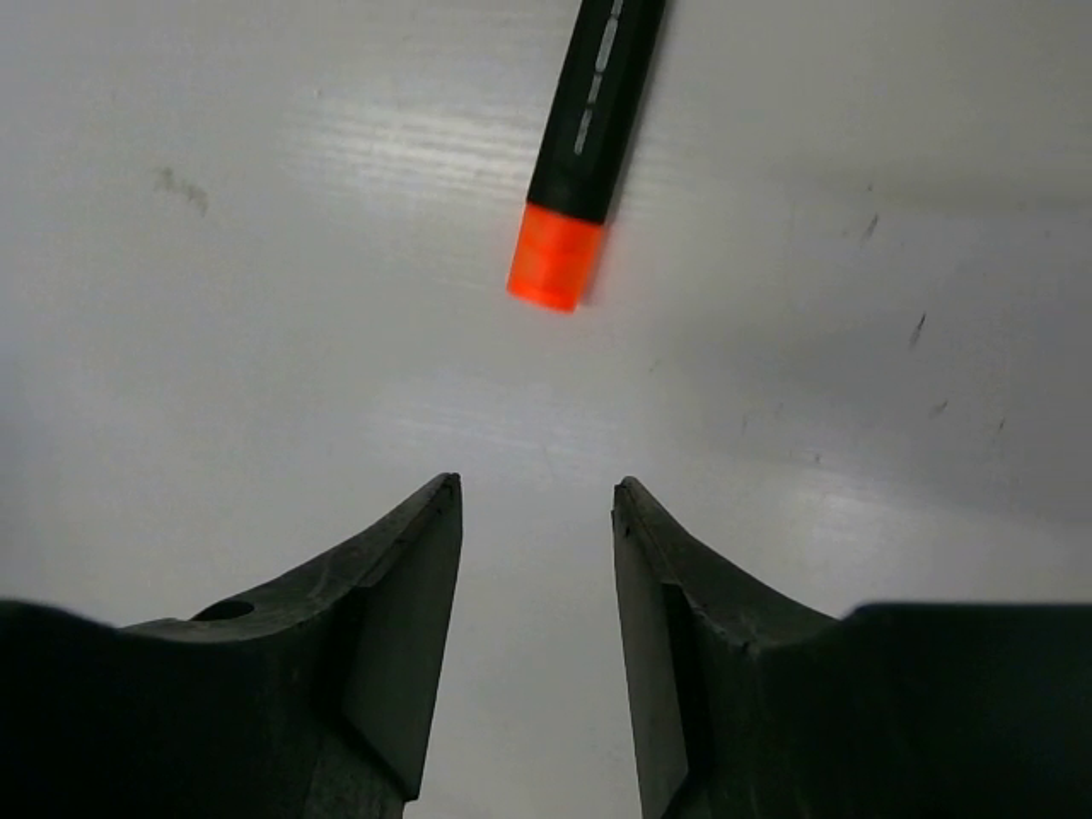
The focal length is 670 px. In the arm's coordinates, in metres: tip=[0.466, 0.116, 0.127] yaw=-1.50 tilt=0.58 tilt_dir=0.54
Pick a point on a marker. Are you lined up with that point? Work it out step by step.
Marker: pixel (589, 127)
Where the gripper would land: (630, 357)
Offset right in the image ≈ -0.013 m
Offset up in the image ≈ 0.078 m
Image right, in the arm's axes = (cos(yaw), sin(yaw)) = (cos(-1.50), sin(-1.50)) = (0.071, -0.997)
Image up, in the arm's axes = (-sin(yaw), cos(yaw)) = (0.997, 0.071)
Move = offset right × image right + offset up × image up = -0.013 × (0.071, -0.997) + 0.078 × (0.997, 0.071) = (0.077, 0.018) m
Target = tip + move = (0.466, 0.116) + (0.077, 0.018) = (0.543, 0.134) m
Distance to move = √(0.077² + 0.018²) = 0.079 m
Lined up (within 0.02 m)? 0.079 ≥ 0.02, so no
